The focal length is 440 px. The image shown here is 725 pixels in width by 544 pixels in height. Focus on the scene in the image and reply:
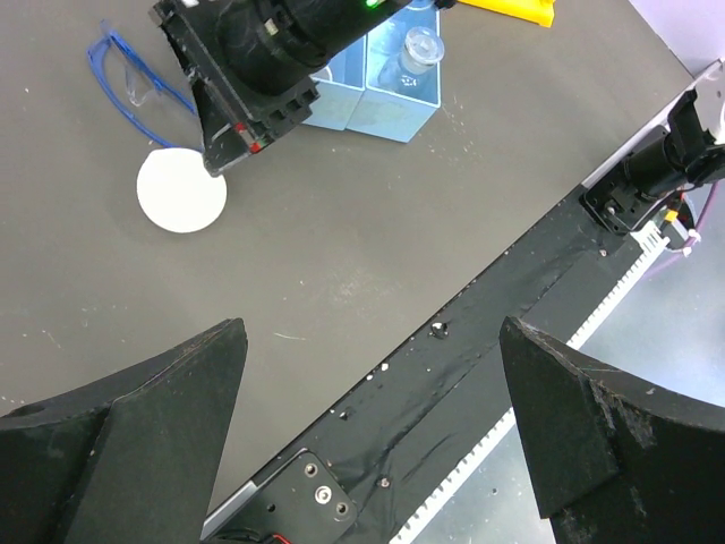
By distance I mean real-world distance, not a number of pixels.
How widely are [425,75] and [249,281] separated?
0.253m

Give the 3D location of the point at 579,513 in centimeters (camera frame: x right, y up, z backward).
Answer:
(4.4, -5.1, -9.2)

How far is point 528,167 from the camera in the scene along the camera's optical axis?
51.7 centimetres

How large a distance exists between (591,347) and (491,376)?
13.3cm

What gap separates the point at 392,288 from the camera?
1.404 ft

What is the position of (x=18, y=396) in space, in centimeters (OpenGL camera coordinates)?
(-25.5, -9.0, -31.9)

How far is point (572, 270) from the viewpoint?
1.615 ft

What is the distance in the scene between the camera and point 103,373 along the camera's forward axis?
0.339 meters

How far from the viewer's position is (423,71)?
412 mm

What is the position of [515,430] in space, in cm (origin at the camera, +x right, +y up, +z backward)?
(14.3, -15.2, -42.5)

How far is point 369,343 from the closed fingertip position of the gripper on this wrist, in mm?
262

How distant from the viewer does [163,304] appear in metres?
0.364

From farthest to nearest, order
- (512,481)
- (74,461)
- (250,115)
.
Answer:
1. (512,481)
2. (250,115)
3. (74,461)

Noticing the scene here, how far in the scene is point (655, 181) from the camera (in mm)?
510

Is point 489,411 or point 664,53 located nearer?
point 489,411

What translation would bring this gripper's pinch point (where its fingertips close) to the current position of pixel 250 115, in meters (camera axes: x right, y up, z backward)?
(-0.072, 0.115, -0.118)

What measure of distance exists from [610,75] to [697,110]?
214mm

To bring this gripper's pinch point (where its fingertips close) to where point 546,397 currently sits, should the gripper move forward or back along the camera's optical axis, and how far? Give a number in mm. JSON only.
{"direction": "back", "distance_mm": 40}

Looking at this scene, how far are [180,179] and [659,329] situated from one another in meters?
0.533

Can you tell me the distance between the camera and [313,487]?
0.357 meters

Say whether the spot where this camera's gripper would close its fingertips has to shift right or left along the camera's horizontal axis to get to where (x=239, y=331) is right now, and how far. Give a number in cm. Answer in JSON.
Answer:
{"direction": "left", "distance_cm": 4.3}

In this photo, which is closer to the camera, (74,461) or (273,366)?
(74,461)

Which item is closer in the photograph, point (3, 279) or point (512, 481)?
point (3, 279)

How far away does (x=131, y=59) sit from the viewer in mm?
407

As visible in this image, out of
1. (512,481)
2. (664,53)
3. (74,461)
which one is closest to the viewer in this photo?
(74,461)

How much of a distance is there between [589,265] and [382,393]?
11.26 inches

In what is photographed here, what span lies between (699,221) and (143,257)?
25.85 inches
